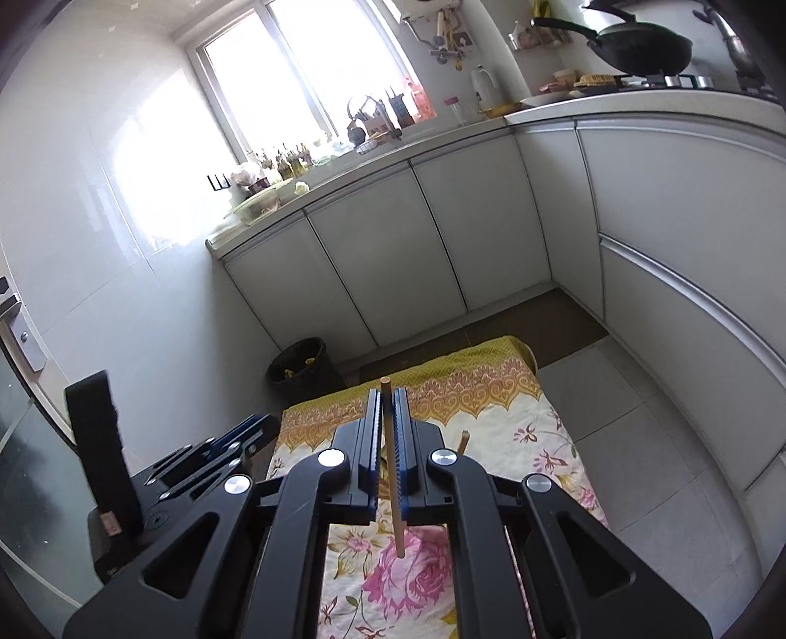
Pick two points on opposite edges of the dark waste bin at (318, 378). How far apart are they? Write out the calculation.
Actual size ≈ 23.3 cm
Edge pixels: (273, 389), (331, 360)
Size in pixels = √((331 - 273)² + (389 - 360)²) = 65 px
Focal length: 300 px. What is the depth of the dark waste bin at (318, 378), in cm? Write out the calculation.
Depth = focal length · actual size / size in pixels = 300 · 23.3 / 65 = 107.5 cm
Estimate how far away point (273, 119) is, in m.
1.326
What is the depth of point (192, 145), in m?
1.012
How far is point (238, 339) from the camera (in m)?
1.015
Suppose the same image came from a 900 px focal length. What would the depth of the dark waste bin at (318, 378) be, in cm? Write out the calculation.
Depth = focal length · actual size / size in pixels = 900 · 23.3 / 65 = 322.6 cm
